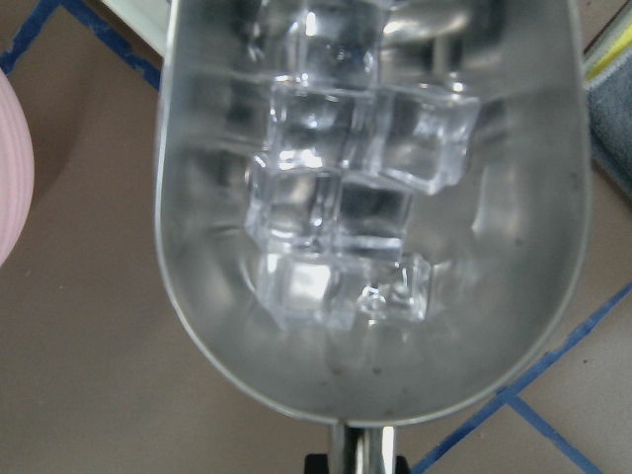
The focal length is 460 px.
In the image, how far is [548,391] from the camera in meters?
0.34

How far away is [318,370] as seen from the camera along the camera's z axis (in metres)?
0.15

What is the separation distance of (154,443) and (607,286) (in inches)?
13.74

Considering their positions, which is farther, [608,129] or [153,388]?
[153,388]

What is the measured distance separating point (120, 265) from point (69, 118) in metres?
0.10

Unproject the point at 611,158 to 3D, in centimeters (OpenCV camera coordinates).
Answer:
(18.7, -4.9, 28.9)

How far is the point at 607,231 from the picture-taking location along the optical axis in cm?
30.8

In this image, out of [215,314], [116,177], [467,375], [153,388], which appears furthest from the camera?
[153,388]

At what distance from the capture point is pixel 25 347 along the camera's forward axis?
32.0cm

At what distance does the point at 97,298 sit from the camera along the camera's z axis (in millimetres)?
312

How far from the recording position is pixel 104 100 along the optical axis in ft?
0.91

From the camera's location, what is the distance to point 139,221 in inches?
11.73

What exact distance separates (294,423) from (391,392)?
230mm

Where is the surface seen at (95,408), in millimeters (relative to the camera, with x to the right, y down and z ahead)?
(-163, 127, 335)

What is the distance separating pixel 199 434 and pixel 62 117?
24.1 cm

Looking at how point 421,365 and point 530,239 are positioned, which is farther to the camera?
point 530,239

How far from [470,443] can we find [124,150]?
0.33 meters

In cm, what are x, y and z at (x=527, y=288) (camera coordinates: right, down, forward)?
(7.8, 2.0, 16.8)

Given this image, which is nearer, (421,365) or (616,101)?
(421,365)

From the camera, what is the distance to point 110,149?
0.29 meters

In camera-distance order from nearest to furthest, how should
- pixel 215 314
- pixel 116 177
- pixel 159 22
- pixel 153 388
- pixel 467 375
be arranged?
pixel 467 375 < pixel 215 314 < pixel 159 22 < pixel 116 177 < pixel 153 388

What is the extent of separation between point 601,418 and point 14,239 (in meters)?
0.41

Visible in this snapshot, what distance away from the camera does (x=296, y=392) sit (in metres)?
0.14
